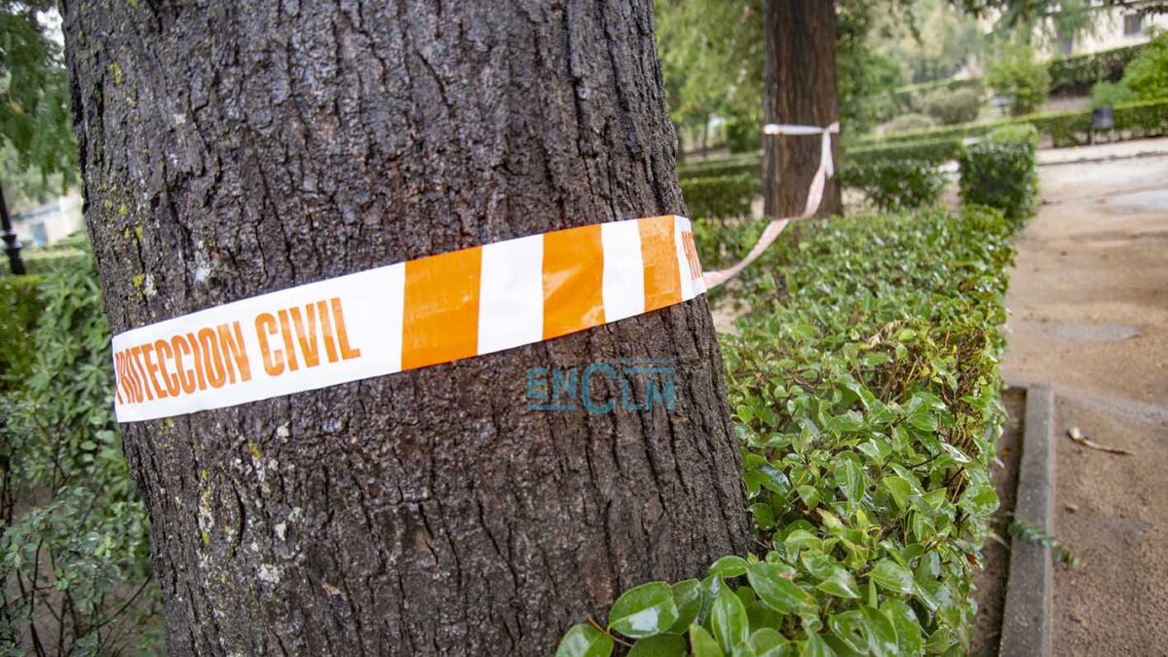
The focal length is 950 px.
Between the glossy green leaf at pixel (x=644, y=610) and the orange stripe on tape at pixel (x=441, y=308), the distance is 11.9 inches.
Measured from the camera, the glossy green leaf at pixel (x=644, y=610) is 31.0 inches away.
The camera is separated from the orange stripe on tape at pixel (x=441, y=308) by 30.9 inches.
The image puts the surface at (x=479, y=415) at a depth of 31.4 inches.
